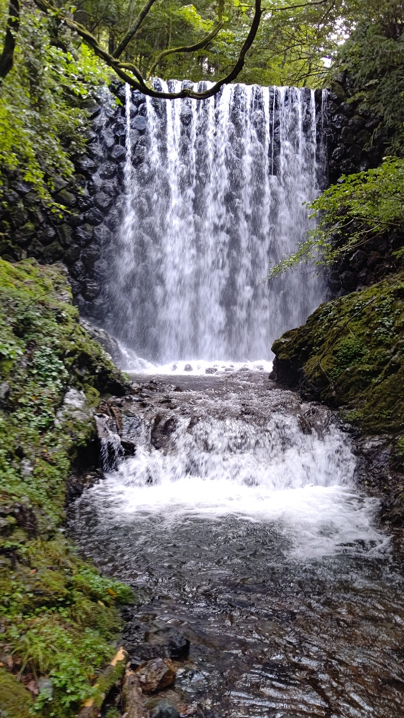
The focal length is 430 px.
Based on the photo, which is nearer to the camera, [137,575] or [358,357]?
[137,575]

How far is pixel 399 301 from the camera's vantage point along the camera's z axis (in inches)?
312

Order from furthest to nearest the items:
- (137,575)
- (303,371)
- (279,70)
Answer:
1. (279,70)
2. (303,371)
3. (137,575)

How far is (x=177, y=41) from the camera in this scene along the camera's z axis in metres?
19.8

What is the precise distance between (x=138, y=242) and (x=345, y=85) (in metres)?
9.56

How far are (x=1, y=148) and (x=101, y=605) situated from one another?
7060 mm

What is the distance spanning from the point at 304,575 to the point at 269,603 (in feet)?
1.95

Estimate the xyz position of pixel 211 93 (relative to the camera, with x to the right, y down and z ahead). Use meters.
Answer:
(0.10, -2.79, 4.50)

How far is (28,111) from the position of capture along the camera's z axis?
7777 mm

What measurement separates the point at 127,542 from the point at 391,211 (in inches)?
251

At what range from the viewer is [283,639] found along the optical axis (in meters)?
3.08

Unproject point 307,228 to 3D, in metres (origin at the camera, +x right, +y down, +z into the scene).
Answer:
(4.09, -5.04, 16.59)

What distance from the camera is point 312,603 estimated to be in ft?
11.6

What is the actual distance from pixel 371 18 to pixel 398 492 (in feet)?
35.1

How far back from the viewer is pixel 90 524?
4918mm

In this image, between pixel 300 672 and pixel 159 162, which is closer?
pixel 300 672

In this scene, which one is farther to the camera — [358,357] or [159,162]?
[159,162]

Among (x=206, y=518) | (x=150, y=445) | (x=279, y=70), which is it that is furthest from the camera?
(x=279, y=70)

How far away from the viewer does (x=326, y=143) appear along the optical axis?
648 inches

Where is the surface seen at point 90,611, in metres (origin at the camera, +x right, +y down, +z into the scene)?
(-0.78, 1.75, 2.98)

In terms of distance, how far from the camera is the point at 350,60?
44.6ft

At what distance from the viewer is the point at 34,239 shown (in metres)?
13.1

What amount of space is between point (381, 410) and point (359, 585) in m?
3.61
